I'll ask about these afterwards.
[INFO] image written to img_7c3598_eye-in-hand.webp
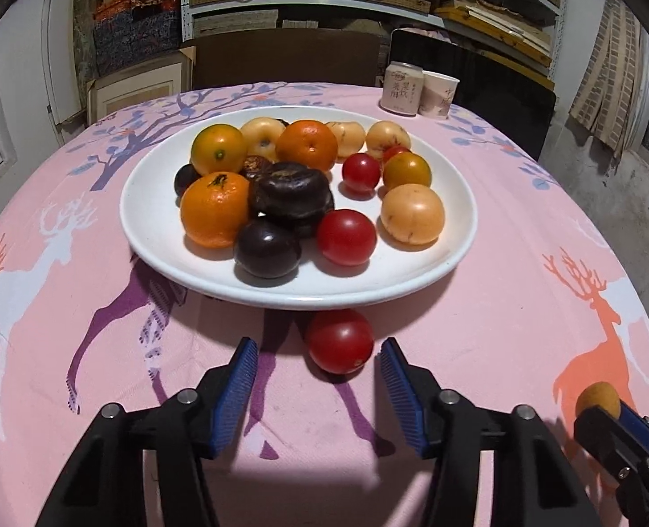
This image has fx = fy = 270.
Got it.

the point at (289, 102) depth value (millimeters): 383
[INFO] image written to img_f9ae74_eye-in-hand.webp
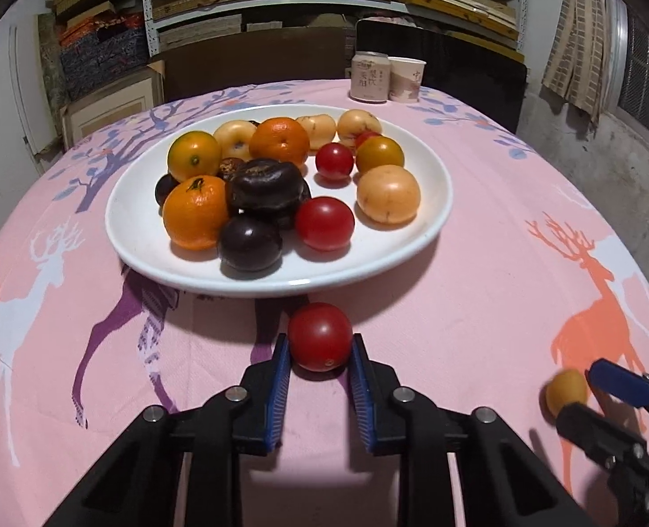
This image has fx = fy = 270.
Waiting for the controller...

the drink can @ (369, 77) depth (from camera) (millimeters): 364
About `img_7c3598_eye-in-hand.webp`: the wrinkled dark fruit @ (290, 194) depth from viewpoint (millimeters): 120
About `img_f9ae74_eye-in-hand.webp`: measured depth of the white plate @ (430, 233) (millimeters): 128
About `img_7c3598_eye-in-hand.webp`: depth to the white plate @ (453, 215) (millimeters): 174
